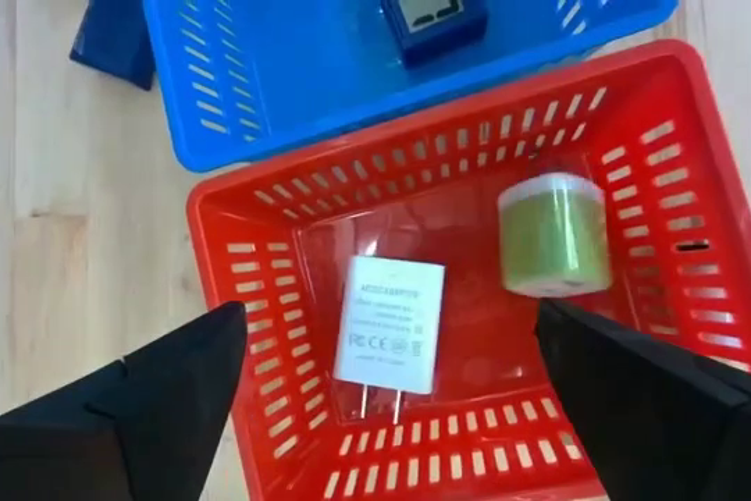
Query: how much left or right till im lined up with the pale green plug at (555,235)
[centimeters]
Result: right: 5.4cm
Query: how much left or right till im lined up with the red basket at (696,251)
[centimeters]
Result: right: 9.0cm
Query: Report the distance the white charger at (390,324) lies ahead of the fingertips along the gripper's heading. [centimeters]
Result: 5.1cm
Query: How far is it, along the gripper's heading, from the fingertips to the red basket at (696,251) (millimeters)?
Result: 31mm
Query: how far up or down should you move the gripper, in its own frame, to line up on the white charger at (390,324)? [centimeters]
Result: down: 2.8cm
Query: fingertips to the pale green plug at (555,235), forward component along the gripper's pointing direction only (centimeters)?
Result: 4.7cm
